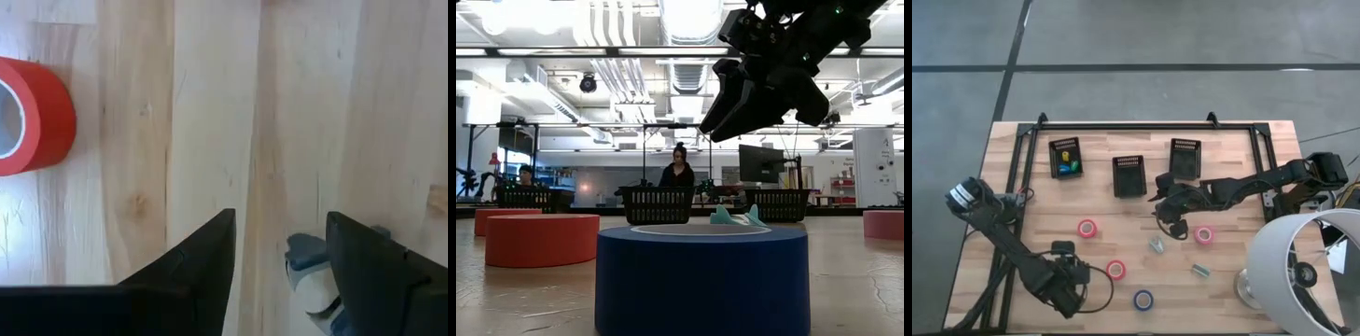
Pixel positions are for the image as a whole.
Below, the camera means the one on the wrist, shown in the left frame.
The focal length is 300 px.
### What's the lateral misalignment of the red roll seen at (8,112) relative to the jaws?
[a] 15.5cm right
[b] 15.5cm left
b

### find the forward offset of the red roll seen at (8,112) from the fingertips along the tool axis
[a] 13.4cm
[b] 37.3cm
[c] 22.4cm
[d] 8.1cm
d

